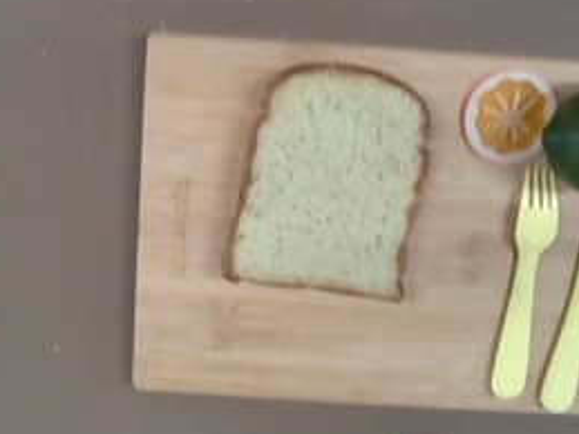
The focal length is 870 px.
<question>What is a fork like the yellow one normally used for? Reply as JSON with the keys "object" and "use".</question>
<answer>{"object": "fork", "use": "picking up and eating food"}</answer>
<question>How far would I have to move to get from pixel [65, 374] to pixel [213, 426] in a straight line, in centimetres? Roughly is fine.</question>
<answer>11 cm</answer>
<question>Give an estimate of the distance between pixel [128, 325] and pixel [361, 213]. [centimetres] Roughly is fine.</question>
<answer>18 cm</answer>
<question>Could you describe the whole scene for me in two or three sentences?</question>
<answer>A light wooden board lies on a plain brownish-grey surface, with a slice of bread with a brown crust on it. To the right are a round orange citrus slice, a pale yellow fork and another pale yellow utensil that is partly cut off. A dark green object also pokes in at the right edge.</answer>
<question>Pixel [343, 135] is how far from the wooden cutting board @ [204, 323], in centimetres? Roughly is fine.</question>
<answer>16 cm</answer>
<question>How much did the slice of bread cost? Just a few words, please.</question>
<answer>Can't tell from the photo.</answer>
<question>Give the depth of the wooden cutting board @ [204, 323] relative to the camera. [centimetres] Roughly is fine.</question>
<answer>58 cm</answer>
